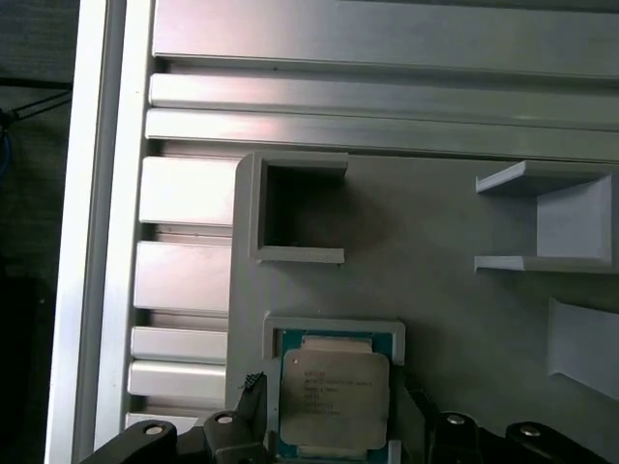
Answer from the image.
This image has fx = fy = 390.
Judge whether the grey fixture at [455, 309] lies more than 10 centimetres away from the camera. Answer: yep
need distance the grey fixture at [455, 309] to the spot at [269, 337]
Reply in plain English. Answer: Straight-line distance, the grey fixture at [455, 309] to the spot at [269, 337]: 8.2 centimetres.
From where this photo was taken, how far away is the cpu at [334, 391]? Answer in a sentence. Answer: The distance between the lens and the cpu at [334, 391] is 15.2 centimetres.
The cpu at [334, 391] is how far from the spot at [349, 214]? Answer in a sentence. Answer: The 3D distance between the spot at [349, 214] and the cpu at [334, 391] comes to 7.5 centimetres.
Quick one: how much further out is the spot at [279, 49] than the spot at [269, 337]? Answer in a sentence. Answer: Compared with the spot at [269, 337], the spot at [279, 49] is farther from the lens by 2.4 centimetres.
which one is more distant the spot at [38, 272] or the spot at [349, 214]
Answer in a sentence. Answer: As for the spot at [38, 272] and the spot at [349, 214], the farther away is the spot at [38, 272].
